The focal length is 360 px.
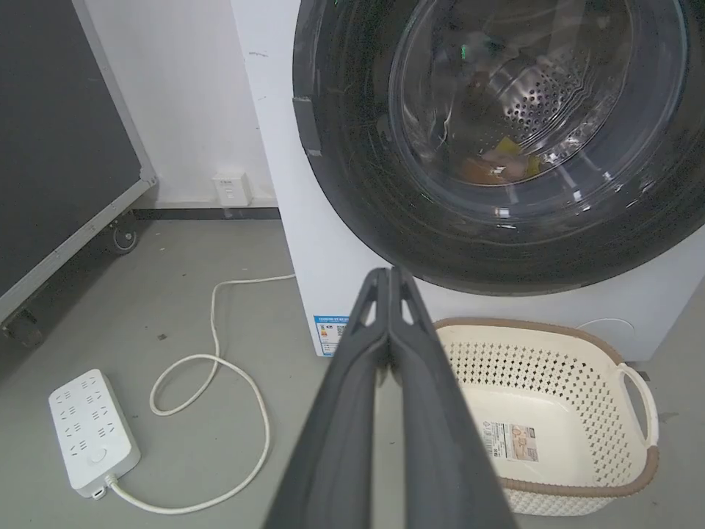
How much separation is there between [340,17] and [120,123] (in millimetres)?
956

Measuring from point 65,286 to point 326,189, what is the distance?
3.236 feet

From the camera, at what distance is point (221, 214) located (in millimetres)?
1219

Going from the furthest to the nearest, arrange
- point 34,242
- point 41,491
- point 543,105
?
point 34,242, point 41,491, point 543,105

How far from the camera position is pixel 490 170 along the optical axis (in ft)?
1.464

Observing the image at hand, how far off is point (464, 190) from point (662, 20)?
0.266m

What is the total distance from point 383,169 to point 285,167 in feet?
0.403

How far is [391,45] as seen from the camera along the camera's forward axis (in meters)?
0.359

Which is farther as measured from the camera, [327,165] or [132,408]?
[132,408]

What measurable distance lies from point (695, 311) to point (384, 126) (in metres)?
0.795

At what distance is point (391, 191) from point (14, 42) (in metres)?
0.864

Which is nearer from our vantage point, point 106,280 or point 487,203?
point 487,203

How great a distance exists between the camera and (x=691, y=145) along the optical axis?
1.073ft

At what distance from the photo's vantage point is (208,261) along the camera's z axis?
1.051 meters

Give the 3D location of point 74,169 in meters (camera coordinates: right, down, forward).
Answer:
(-0.655, -0.225, 0.893)

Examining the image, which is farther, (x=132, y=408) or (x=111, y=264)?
(x=111, y=264)

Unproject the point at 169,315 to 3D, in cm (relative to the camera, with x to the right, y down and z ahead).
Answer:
(-43.0, 12.0, 89.5)

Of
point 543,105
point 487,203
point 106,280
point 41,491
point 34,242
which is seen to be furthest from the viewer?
point 106,280

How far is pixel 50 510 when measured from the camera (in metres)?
0.577

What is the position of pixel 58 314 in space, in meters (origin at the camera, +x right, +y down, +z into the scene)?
(-0.734, 0.126, 0.958)

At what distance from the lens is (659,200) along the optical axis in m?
0.365

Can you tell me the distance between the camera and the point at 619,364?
0.460m

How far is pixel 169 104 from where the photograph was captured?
101.4cm
